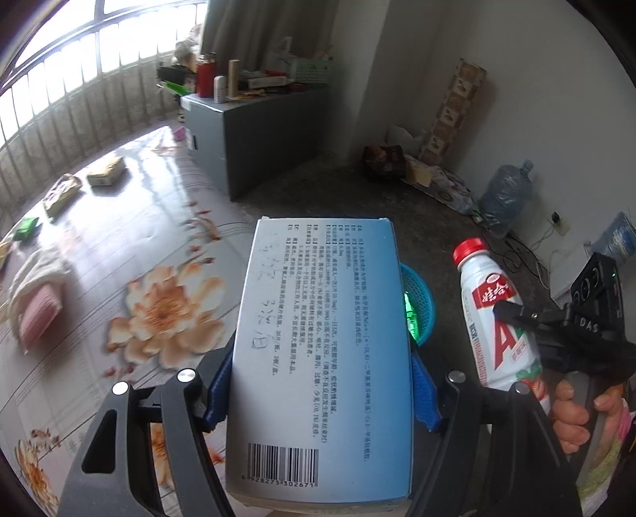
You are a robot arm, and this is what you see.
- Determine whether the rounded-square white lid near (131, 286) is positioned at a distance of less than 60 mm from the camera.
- I can't see the rounded-square white lid here.
